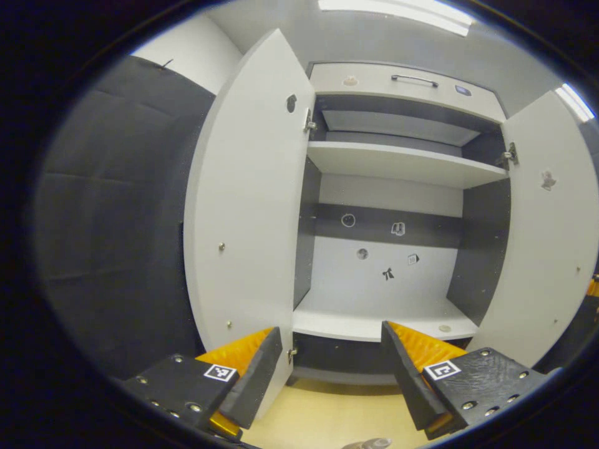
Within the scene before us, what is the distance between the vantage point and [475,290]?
0.36m

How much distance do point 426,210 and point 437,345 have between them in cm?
59.4

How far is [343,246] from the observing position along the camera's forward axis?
642 mm

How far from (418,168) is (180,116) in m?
1.13

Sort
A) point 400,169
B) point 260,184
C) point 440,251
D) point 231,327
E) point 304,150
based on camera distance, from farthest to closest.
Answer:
point 440,251
point 400,169
point 304,150
point 260,184
point 231,327

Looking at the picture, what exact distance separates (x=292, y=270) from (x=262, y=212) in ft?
0.62

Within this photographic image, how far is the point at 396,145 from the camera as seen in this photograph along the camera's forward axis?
0.57m

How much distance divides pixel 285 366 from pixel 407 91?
2.673 ft

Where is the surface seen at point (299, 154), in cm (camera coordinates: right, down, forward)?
(-0.3, -15.0, 35.8)

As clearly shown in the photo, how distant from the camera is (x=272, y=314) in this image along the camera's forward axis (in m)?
0.32

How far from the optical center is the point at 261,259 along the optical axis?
0.27 m

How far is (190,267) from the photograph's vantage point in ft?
0.49

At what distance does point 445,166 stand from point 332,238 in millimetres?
430

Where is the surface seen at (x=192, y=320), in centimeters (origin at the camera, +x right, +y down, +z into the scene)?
(-59.9, 57.3, 85.0)

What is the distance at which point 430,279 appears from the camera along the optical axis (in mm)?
557

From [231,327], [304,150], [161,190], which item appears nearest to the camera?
[231,327]

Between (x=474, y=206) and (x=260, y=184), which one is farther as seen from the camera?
(x=474, y=206)

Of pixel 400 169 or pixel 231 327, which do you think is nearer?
pixel 231 327

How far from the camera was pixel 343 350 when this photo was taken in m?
0.52

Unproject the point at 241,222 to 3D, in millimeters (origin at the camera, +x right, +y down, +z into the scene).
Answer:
(-65, -3, 216)

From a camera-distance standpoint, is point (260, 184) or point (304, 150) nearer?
point (260, 184)

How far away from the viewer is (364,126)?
21.20 inches

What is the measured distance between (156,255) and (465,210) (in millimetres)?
1239
